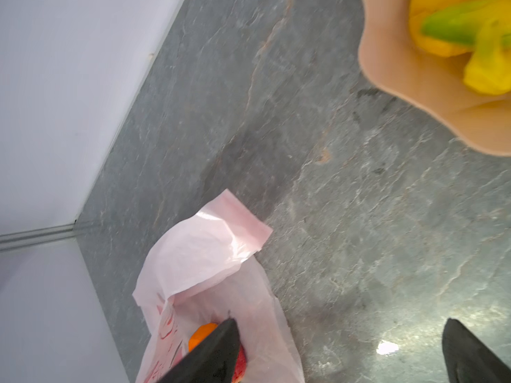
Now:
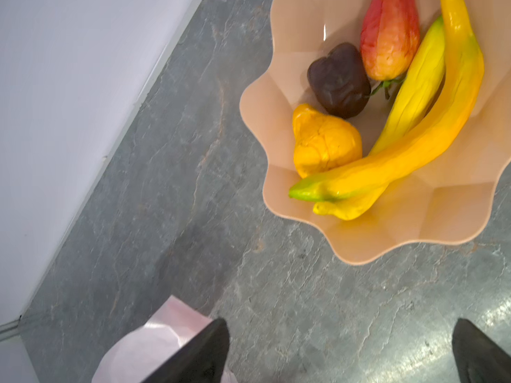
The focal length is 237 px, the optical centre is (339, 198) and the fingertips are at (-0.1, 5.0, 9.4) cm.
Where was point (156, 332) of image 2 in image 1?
[208, 225]
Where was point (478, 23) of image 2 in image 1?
out of view
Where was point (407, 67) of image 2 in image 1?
out of view
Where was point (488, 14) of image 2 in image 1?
out of view
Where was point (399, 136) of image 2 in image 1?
out of view
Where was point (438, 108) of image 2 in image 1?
out of view
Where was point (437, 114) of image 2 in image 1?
out of view
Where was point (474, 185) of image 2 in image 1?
out of view
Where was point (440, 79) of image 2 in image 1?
out of view
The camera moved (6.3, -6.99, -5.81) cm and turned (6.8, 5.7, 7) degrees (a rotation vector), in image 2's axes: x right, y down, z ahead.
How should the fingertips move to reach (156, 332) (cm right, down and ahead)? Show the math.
Match in image 1: (208, 225)
Lens distortion: small, but non-square pixels can throw off triangulation
Depth ≈ 23.8 cm
Right of the camera ≈ -18.5 cm
Down from the camera ≈ 12.7 cm
From the fingertips = (right, down, depth) − fingertips = (-18.5, 12.7, 23.8) − (-0.1, 5.0, 9.4) = (-18.4, 7.7, 14.4) cm
Between the fingers? no
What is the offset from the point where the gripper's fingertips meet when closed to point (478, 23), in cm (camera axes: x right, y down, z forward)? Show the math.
Match in image 1: out of view, so can't triangulate
Depth ≈ 18.7 cm
Right of the camera ≈ 11.0 cm
Down from the camera ≈ -13.0 cm
From the fingertips = (right, down, depth) − fingertips = (11.0, -13.0, 18.7) − (-0.1, 5.0, 9.4) = (11.1, -18.0, 9.3) cm
Between the fingers? no
